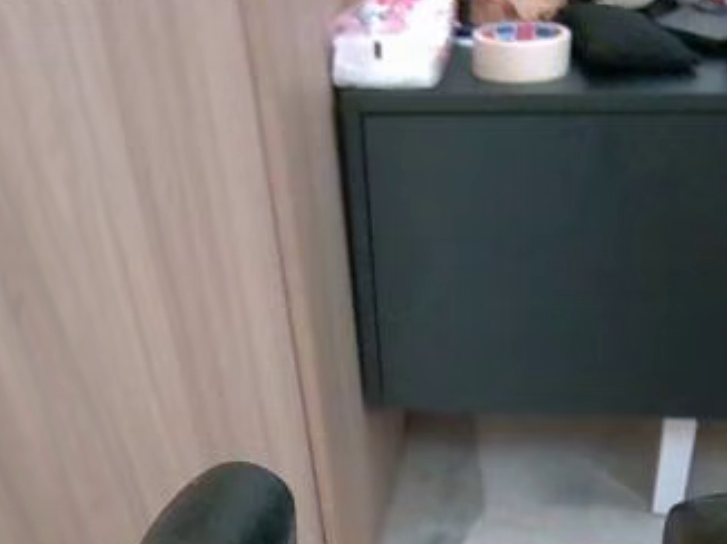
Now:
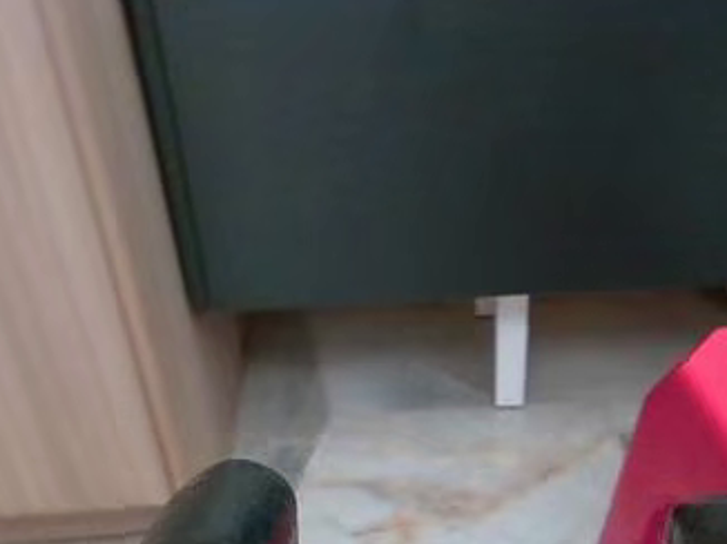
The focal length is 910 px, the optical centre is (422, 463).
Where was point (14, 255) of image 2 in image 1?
[214, 365]
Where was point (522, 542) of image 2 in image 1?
out of view
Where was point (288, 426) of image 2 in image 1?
[443, 512]
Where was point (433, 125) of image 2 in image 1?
[622, 256]
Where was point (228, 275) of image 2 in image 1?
[405, 377]
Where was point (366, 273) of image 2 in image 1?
[539, 386]
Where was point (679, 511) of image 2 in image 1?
on the gripper
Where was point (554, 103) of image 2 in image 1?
out of view
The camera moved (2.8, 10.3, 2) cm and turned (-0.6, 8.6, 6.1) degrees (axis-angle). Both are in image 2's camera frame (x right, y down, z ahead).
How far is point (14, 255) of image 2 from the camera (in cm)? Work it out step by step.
Match in image 1: (214, 365)
Lens distortion: small
With the camera's turn undone = (214, 365) rotated by (0.6, -8.6, -6.1) degrees = (53, 382)
Parallax in y = 382 - 255 = 127 px
Pixels from centre = 382 - 463 = -81 px
Depth = (focal length * move down - pixels from centre * move ahead) / parallax = (910 * 10.3 - (-81) * 2) / 127 = (9373 - (-162)) / 127 = 9535 / 127 = 75.1 cm
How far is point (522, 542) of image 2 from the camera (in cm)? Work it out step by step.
Match in image 1: out of view, so can't triangulate
Depth: about 100.2 cm
